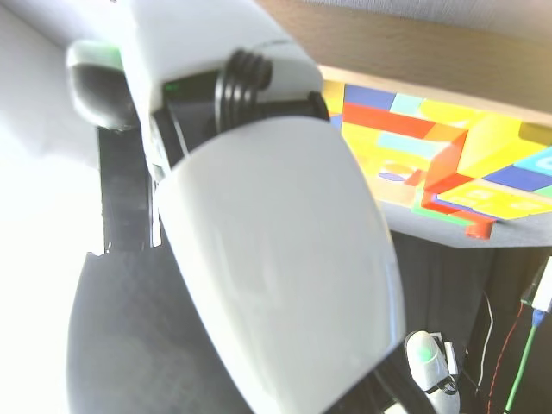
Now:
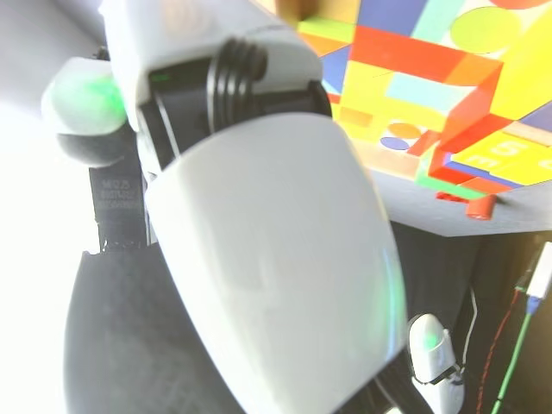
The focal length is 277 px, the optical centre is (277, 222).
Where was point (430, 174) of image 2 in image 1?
[423, 206]
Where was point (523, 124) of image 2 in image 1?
[486, 180]
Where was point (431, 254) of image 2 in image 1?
[445, 263]
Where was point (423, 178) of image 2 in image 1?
[417, 207]
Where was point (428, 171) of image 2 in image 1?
[421, 203]
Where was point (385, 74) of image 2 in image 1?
[374, 132]
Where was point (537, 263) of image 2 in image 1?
[541, 277]
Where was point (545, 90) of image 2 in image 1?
[493, 163]
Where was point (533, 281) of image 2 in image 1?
[537, 295]
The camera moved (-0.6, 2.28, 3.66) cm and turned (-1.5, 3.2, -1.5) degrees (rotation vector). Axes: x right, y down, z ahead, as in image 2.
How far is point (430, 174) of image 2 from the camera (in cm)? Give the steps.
Same point in image 1: (423, 206)
Lens distortion: small
Corrected for the turn = (423, 206) rotated by (1.5, -3.2, 1.5) degrees = (404, 203)
Shift in y = 203 - 174 = 29 px
Pixels from centre = 203 - 222 = -19 px
Depth = (focal length * move down - pixels from centre * move ahead) / shift = (277 * 2.28 - (-19) * 3.66) / 29 = (631.56 - (-69.54)) / 29 = 701.1 / 29 = 24.2 cm
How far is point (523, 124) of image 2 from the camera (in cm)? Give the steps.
Same point in image 1: (486, 180)
Lens distortion: too large to triangulate
Depth ≈ 12.8 cm
